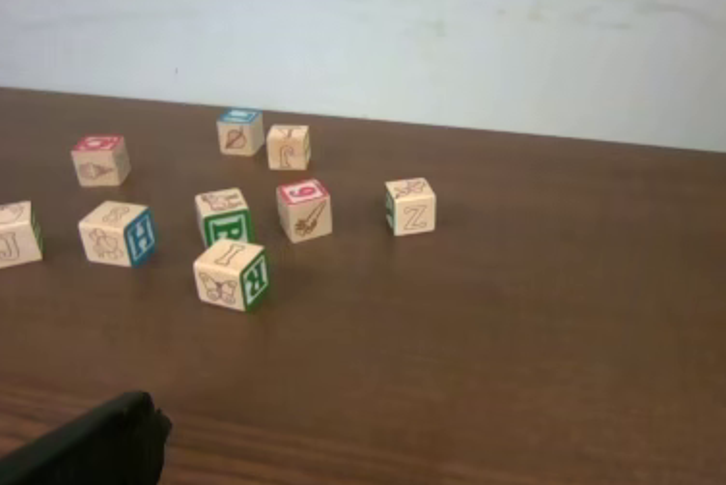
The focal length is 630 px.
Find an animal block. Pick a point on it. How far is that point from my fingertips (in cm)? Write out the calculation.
Where the fingertips would meet: pixel (456, 427), depth ≈ 9.5 cm
Animal block: pixel (101, 153), depth ≈ 48.0 cm
Forward = object depth - fingertip depth = 48.0 - 9.5 = 38.5 cm
Right of the fingertips ≈ -27.5 cm
Down from the fingertips ≈ -6.8 cm
Total distance = √(forward² + right² + down²) = √(38.5² + (-27.5)² + (-6.8)²) = 47.8 cm
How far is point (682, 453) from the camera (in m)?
0.302
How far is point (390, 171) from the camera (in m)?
0.541
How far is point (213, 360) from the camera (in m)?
0.336
